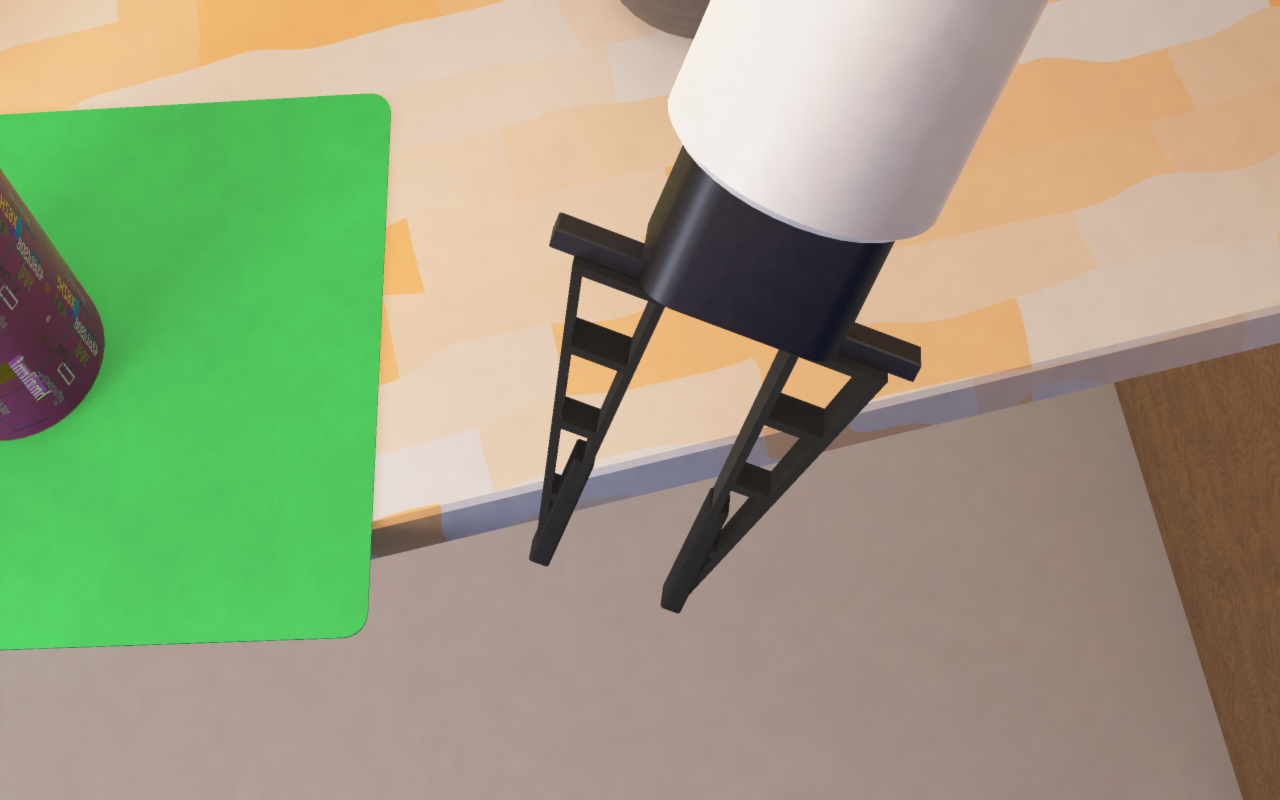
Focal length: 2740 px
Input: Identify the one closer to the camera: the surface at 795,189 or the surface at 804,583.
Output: The surface at 795,189.
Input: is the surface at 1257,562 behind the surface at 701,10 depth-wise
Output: Yep.
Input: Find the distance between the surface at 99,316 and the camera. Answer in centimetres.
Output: 95.3 cm.
